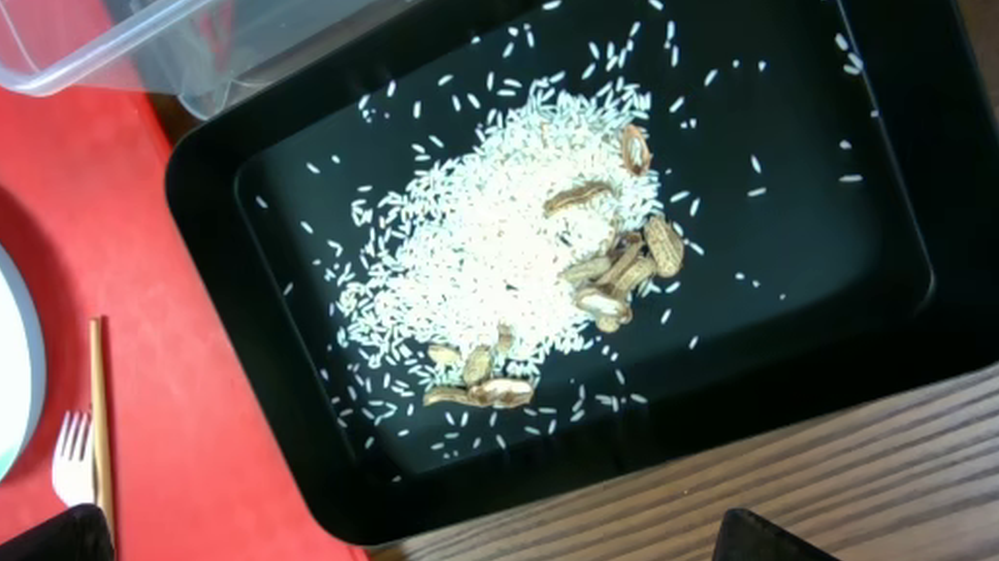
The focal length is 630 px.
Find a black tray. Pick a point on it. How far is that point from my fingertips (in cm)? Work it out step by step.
Where the fingertips would meet: at (409, 538), depth ≈ 9.5 cm
Black tray: at (893, 263), depth ≈ 23.6 cm
Forward = object depth - fingertip depth = 23.6 - 9.5 = 14.1 cm
Right of the fingertips ≈ 18.3 cm
Down from the fingertips ≈ -5.1 cm
Straight-line distance = √(forward² + right² + down²) = √(14.1² + 18.3² + (-5.1)²) = 23.7 cm
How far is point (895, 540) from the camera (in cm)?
25.5
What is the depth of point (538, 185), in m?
0.25
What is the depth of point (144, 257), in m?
0.31
